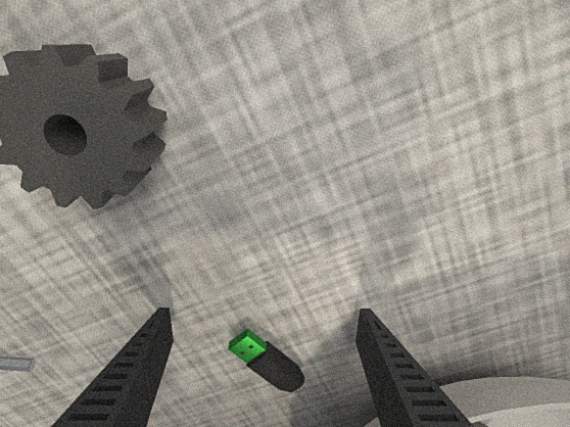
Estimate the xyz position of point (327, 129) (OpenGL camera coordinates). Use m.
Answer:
(0.014, 0.028, -0.117)

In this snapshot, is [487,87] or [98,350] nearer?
[487,87]

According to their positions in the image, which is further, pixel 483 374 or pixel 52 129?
pixel 483 374

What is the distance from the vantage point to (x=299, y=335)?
6.24 inches

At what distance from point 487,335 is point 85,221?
0.178 m

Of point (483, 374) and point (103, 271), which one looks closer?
point (103, 271)

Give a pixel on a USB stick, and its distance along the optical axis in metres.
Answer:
(267, 361), 0.152 metres

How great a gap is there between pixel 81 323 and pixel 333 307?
111 millimetres

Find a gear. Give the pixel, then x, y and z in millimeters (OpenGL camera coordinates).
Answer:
[61, 136], at (-67, 23, -100)

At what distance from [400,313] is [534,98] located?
0.095m

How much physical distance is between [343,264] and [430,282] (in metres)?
0.038

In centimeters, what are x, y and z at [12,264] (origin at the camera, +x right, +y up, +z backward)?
(-10.9, -2.0, -13.5)

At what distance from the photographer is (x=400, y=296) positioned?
0.151 m

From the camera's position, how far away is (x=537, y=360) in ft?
0.563

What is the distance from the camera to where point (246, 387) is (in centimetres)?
17.3

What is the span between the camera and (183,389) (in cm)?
17.2

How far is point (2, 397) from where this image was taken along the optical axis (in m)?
0.170

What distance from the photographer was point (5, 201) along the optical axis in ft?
0.403

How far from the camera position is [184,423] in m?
0.183
